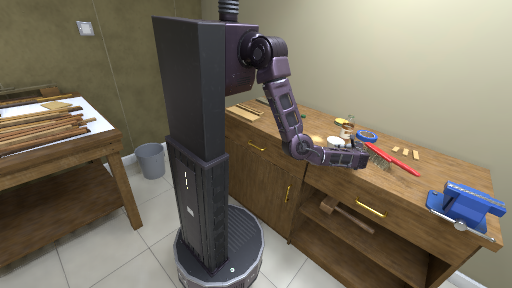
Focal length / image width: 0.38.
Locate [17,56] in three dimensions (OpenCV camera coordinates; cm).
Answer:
(-146.5, -53.8, 127.3)

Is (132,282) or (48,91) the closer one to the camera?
(132,282)

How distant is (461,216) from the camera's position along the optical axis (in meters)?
0.663

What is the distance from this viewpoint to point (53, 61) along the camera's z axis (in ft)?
4.582

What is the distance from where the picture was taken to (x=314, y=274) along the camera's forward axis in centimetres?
131.0

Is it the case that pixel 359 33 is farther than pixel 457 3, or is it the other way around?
pixel 359 33

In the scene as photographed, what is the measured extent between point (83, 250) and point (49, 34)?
1406 mm

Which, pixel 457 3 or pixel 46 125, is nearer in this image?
pixel 457 3

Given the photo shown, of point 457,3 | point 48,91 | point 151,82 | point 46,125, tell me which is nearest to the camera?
point 457,3

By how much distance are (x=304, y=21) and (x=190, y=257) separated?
1.604 meters

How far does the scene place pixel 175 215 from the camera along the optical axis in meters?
1.605

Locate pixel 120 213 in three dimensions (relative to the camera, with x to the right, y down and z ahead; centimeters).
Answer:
(-103.5, 53.1, 158.2)

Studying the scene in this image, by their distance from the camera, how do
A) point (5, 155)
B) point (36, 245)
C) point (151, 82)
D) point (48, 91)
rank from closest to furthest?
point (5, 155)
point (36, 245)
point (48, 91)
point (151, 82)

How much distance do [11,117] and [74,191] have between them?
59.6cm

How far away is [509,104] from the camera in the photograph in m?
0.923

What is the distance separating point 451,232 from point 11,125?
2.000 metres

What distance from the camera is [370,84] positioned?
1.262 m

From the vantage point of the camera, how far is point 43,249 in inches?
51.69

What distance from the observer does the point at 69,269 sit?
4.026 ft

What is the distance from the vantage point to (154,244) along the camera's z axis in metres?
1.396

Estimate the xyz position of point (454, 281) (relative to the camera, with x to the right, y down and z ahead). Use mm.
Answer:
(1265, 876, 1320)

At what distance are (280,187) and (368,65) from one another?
902 mm

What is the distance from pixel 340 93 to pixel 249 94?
861 mm
